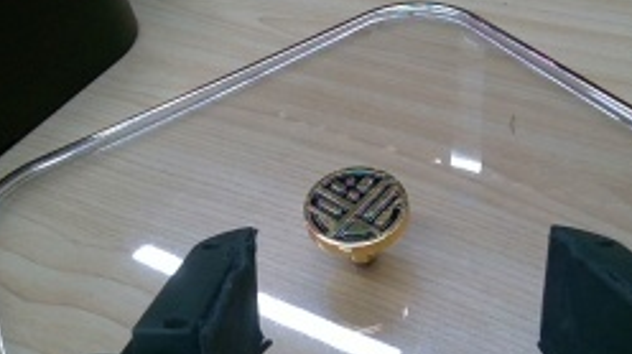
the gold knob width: 0.032 m
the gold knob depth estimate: 0.171 m
